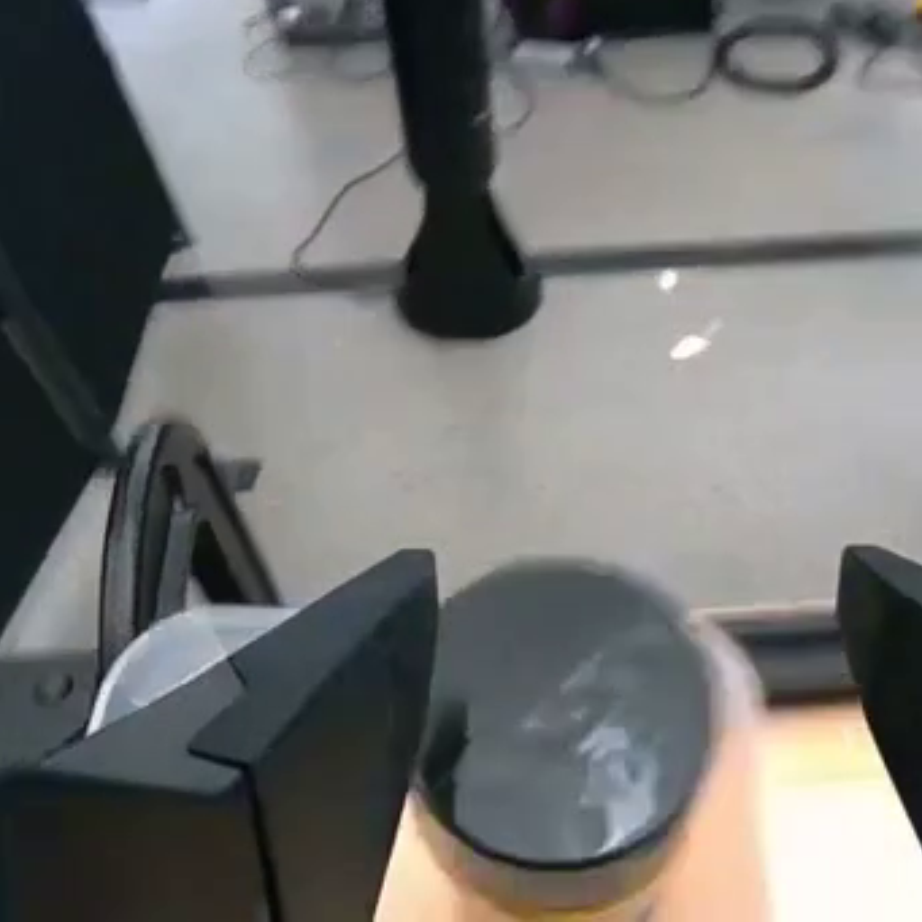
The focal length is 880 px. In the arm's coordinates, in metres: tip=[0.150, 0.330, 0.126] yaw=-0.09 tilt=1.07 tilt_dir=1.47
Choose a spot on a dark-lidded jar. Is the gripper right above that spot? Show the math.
Dark-lidded jar: at (566, 734)
Going straight down, the gripper lands at: (603, 736)
Error right in the image ~ -0.006 m
Error up in the image ~ 0.000 m
Image right, in the arm's axes = (cos(yaw), sin(yaw)) = (cos(-0.09), sin(-0.09)) = (0.996, -0.090)
Image up, in the arm's axes = (-sin(yaw), cos(yaw)) = (0.090, 0.996)
Move = error right * image right + error up * image up = -0.006 * (0.996, -0.090) + 0.000 * (0.090, 0.996) = (-0.006, 0.001) m
Goal = tip + move = (0.150, 0.330) + (-0.006, 0.001) = (0.144, 0.331) m
Distance to move = sqrt((-0.006)**2 + 0.001**2) = 0.006 m
Lined up (within 0.02 m)? 0.006 < 0.02, so yes
